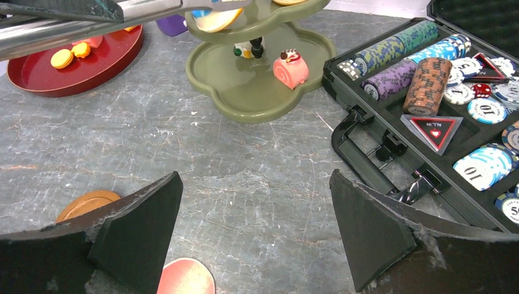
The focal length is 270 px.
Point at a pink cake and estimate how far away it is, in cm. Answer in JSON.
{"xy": [289, 67], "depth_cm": 42.5}
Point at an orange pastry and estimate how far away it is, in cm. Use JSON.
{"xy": [62, 58], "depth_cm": 56.8}
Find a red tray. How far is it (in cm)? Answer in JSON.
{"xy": [49, 82], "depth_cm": 55.4}
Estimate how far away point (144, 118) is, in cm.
46.8
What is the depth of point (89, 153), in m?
0.44
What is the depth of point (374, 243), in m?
0.10
